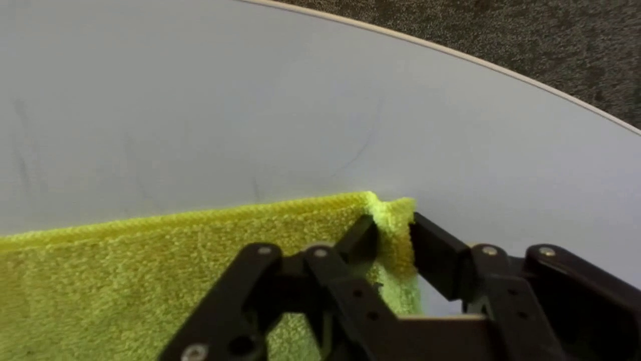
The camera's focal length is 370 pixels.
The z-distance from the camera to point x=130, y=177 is 15.1 cm.
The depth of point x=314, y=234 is 15.8 cm.
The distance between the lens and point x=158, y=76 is 14.6 cm.
